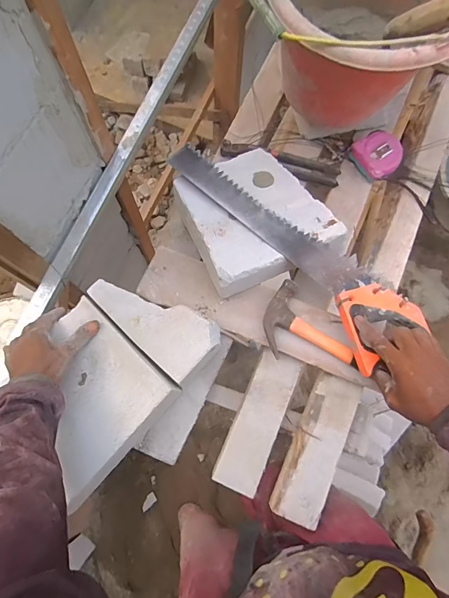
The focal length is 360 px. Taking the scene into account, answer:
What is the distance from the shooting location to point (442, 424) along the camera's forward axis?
0.42 metres

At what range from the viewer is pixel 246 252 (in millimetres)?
539

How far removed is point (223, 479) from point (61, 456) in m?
0.23

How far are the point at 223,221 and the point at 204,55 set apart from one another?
91.56 inches

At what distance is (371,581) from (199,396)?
0.32 meters

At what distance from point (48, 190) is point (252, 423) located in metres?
0.55

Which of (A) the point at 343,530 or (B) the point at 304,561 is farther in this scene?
(A) the point at 343,530

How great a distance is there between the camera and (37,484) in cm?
35.2

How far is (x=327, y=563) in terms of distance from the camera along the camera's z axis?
13.10 inches

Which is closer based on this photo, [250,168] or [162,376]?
[162,376]

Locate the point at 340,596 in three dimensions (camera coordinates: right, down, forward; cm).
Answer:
(8.8, 22.7, 27.6)

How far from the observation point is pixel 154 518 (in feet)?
4.27

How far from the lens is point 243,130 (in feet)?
2.32

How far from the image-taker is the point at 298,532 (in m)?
0.53

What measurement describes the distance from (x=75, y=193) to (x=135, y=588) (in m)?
1.20

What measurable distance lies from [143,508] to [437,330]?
6.226 ft

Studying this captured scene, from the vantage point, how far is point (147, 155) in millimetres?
2185

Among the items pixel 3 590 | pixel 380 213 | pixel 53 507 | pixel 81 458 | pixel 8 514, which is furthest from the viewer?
pixel 380 213

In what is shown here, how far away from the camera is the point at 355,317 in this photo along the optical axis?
0.51 metres

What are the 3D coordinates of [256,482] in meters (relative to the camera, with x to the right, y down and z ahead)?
(0.047, 0.272, 0.536)

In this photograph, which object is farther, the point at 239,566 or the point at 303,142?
the point at 303,142

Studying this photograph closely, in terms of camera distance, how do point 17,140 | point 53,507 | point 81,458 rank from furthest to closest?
point 17,140
point 81,458
point 53,507

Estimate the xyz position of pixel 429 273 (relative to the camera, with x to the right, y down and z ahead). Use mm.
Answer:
(1224, -153, 2161)
